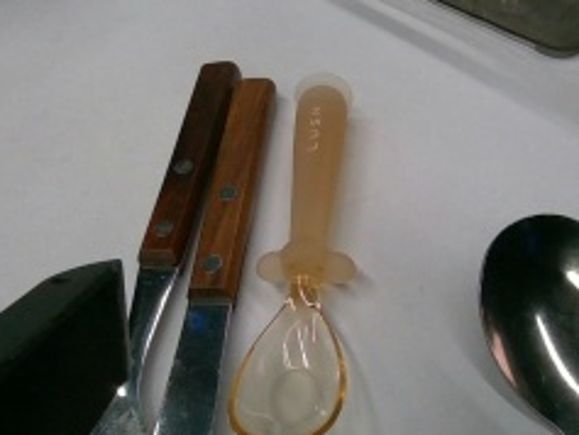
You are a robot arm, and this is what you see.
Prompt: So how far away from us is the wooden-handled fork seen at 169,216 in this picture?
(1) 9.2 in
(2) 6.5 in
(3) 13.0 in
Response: 2

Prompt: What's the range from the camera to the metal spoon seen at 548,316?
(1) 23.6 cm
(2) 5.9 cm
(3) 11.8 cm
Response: 3

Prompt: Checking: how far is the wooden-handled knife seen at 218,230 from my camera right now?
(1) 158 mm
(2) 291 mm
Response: 1

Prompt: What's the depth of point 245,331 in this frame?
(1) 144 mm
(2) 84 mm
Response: 1

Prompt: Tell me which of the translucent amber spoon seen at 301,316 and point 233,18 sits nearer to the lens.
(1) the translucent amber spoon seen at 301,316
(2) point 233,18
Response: 1

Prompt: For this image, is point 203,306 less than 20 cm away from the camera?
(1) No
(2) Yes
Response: 2

